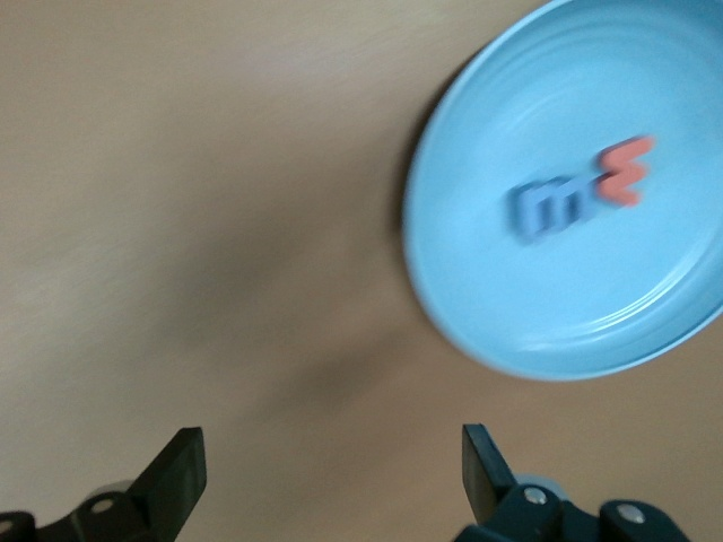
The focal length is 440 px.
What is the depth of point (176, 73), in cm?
19.8
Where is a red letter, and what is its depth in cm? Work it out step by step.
Location: (625, 173)
Edge pixels: (614, 201), (628, 140)
Apparent size = sqrt((628 - 614)^2 + (201 - 140)^2) = 63 px
True size: about 3.0 cm
Distance = focal length * true size / apparent size = 440 * 3.0 / 63 = 21.0 cm
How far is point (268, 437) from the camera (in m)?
0.278
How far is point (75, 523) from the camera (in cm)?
9.8
